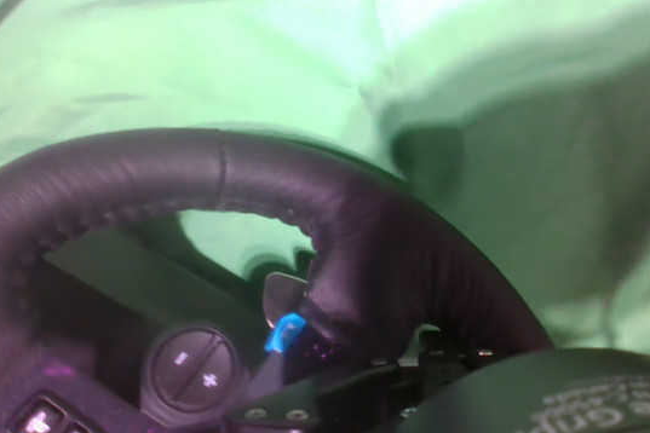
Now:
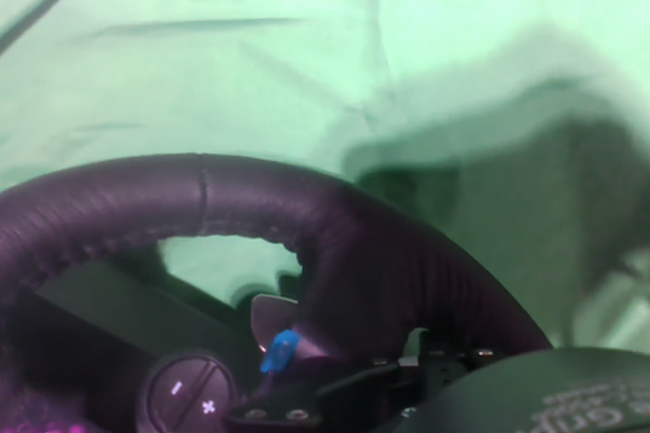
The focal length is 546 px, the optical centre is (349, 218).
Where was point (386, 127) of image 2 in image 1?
[383, 102]
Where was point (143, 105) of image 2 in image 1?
[140, 78]
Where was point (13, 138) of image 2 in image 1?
[14, 109]
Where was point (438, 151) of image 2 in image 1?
[435, 127]
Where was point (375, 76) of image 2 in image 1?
[372, 50]
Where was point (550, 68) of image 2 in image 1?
[550, 42]
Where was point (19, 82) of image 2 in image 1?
[18, 54]
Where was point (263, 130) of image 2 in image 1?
[259, 103]
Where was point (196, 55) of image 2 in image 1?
[191, 26]
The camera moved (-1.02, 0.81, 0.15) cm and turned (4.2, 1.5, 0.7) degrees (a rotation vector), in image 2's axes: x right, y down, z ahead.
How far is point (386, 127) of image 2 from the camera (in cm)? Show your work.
In image 1: (383, 102)
Lens distortion: small
With the camera's turn undone = (383, 102) rotated by (-4.2, -1.5, -0.7) degrees = (367, 143)
Shift in x = 367 - 386 = -19 px
Pixels from centre = 367 - 349 = 18 px
Depth = (focal length * move right - pixels from centre * move ahead) / shift = (546 * (-1.02) - 18 * 0.15) / (-19) = (-556.92 - 2.7) / (-19) = -559.62 / (-19) = 29.5 cm
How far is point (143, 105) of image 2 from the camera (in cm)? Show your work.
In image 1: (140, 78)
Lens distortion: small
With the camera's turn undone = (140, 78) rotated by (-4.2, -1.5, -0.7) degrees = (125, 121)
Shift in x = 125 - 143 = -18 px
Pixels from centre = 125 - 349 = -224 px
Depth = (focal length * move right - pixels from centre * move ahead) / shift = (546 * (-1.02) - (-224) * 0.15) / (-18) = (-556.92 - (-33.6)) / (-18) = -523.32 / (-18) = 29.1 cm
